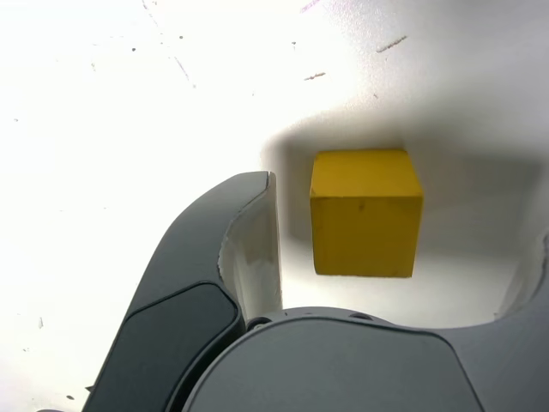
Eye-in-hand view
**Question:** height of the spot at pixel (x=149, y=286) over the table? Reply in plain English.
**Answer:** It's 97 mm up.

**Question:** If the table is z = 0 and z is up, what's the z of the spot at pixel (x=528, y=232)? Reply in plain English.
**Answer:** It's 0 mm up.

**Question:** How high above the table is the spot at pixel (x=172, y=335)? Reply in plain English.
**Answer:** Its height is 109 mm.

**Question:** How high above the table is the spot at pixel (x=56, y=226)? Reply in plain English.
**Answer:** It's 0 mm up.

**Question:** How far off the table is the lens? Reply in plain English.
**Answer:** The camera is at 144 mm.

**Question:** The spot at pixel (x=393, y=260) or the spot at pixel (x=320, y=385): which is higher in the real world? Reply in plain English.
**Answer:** The spot at pixel (x=320, y=385) is higher.

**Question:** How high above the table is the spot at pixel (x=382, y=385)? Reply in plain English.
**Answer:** It's 116 mm up.

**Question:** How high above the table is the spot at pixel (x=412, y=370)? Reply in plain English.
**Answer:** It's 113 mm up.

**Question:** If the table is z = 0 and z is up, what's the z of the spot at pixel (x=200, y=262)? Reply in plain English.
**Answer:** Its height is 90 mm.

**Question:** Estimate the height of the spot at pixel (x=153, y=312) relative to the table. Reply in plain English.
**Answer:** Its height is 104 mm.

